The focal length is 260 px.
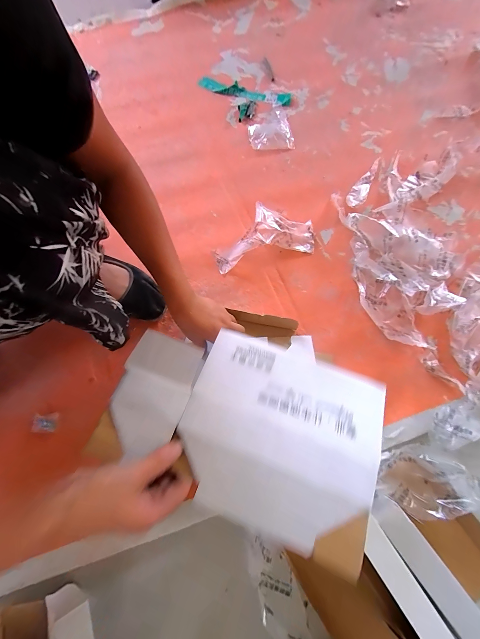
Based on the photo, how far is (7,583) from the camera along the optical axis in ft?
1.35

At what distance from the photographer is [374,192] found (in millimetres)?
640

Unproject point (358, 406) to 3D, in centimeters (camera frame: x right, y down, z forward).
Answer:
(13.9, 10.2, 30.9)

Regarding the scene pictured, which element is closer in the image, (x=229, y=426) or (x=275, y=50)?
(x=229, y=426)

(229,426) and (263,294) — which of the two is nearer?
(229,426)

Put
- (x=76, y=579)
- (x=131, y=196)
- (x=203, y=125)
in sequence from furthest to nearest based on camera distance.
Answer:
1. (x=203, y=125)
2. (x=76, y=579)
3. (x=131, y=196)

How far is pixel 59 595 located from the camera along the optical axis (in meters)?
0.40

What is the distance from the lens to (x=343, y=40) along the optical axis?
863 millimetres

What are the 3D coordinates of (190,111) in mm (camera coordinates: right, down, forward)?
(-130, -550, 696)

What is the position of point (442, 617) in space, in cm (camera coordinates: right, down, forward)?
(26.4, 38.9, 34.3)

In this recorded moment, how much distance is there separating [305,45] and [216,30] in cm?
27.6

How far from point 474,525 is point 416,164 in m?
0.77

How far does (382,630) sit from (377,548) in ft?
0.51

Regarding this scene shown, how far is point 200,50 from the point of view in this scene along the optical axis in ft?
2.54

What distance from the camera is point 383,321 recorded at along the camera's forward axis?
53.3 centimetres

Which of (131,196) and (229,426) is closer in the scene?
(229,426)

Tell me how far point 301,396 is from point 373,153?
2.226 feet

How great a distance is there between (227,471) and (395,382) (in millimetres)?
392

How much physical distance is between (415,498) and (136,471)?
18.42 inches

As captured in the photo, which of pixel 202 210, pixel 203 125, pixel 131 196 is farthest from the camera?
pixel 203 125

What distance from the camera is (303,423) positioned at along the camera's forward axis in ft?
0.98

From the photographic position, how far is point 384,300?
54.1 cm

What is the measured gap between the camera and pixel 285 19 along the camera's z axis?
82.8cm
